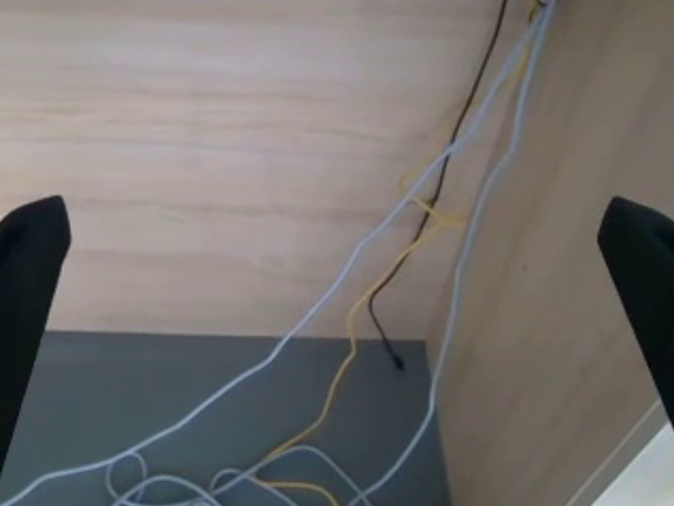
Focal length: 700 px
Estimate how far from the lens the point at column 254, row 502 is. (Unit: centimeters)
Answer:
Approximately 105.8cm
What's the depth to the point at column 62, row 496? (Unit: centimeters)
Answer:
Approximately 102.5cm
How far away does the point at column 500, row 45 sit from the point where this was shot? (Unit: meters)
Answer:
Approximately 0.842m
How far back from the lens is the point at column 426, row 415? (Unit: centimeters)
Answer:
Approximately 117.4cm
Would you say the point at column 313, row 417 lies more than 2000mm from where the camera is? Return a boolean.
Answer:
False
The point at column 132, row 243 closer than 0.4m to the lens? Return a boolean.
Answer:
False
